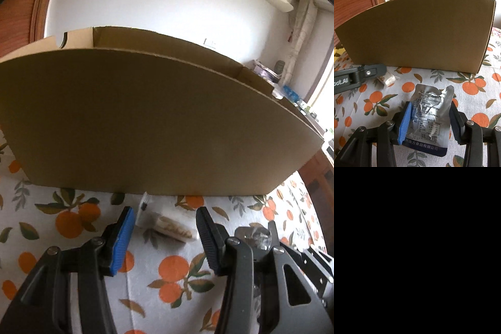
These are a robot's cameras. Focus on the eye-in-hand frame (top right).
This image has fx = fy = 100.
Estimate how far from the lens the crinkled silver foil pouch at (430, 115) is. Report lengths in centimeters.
10.3 cm
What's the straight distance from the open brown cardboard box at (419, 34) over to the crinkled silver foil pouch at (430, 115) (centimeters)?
10.1 cm
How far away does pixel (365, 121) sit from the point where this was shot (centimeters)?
13.1 cm
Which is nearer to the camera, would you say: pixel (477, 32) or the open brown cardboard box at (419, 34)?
pixel (477, 32)
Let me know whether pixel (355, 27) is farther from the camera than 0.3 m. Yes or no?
no
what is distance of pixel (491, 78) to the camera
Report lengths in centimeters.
13.3 cm
